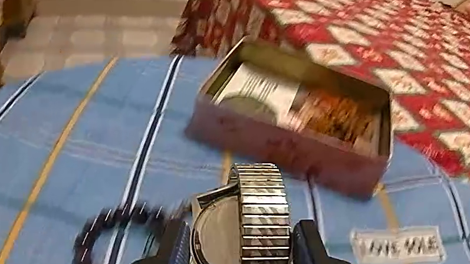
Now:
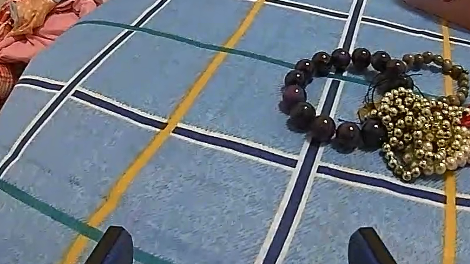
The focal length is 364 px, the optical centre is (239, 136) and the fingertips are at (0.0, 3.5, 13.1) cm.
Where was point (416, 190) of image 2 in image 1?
out of view
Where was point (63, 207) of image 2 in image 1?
out of view
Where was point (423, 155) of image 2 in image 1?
out of view
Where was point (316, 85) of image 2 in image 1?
[103, 241]
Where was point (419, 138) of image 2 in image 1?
out of view
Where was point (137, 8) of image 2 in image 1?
out of view
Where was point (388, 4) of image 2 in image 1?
[176, 139]
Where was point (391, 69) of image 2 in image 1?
[168, 220]
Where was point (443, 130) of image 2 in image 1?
out of view
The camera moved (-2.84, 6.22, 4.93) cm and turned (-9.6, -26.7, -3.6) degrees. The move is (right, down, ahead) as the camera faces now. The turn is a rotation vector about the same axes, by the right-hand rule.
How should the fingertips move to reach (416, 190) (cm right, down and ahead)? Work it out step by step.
Same point in image 1: out of view, so can't triangulate
Depth by eye ≈ 16.6 cm
Right of the camera ≈ 8.9 cm
Down from the camera ≈ 2.7 cm
Offset = (right, down, depth) - fingertips = (8.9, 2.7, 16.6) - (0.0, 3.5, 13.1) = (8.9, -0.8, 3.5) cm
Would closing now pinch that exact spot? no
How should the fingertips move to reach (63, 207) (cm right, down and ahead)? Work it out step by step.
Same point in image 1: out of view, so can't triangulate
Depth by eye ≈ 16.3 cm
Right of the camera ≈ -8.7 cm
Down from the camera ≈ 3.5 cm
Offset = (right, down, depth) - fingertips = (-8.7, 3.5, 16.3) - (0.0, 3.5, 13.1) = (-8.7, 0.0, 3.2) cm
Would closing now pinch that exact spot? no
